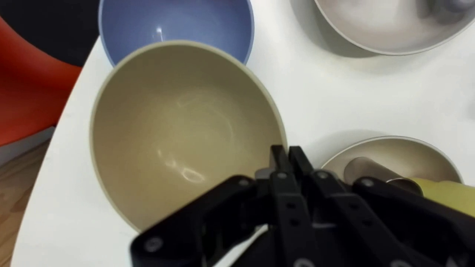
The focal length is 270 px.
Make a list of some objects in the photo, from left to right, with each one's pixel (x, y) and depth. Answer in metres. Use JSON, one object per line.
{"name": "orange chair", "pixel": [36, 86], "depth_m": 0.593}
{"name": "blue bowl", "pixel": [125, 26], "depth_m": 0.310}
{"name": "metal cup", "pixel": [359, 167], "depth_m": 0.348}
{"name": "yellow cloth", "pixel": [459, 197], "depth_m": 0.301}

